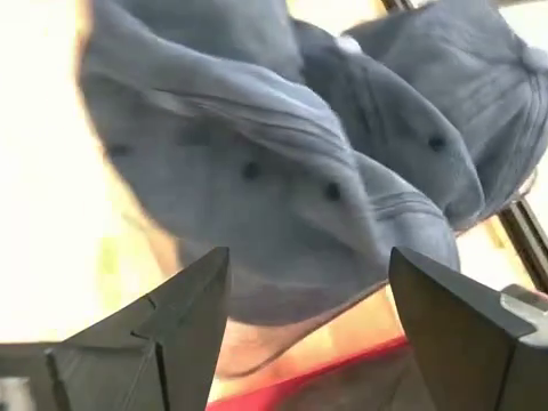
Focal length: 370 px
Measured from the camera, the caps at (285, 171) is 16.1cm away.
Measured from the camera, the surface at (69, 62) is 37.9cm away.
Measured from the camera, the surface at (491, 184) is 21.0cm away.
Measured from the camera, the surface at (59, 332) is 28.5cm away.
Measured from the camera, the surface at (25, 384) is 3.7cm away.
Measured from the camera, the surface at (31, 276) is 30.0cm away.
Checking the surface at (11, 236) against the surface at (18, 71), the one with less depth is the surface at (11, 236).
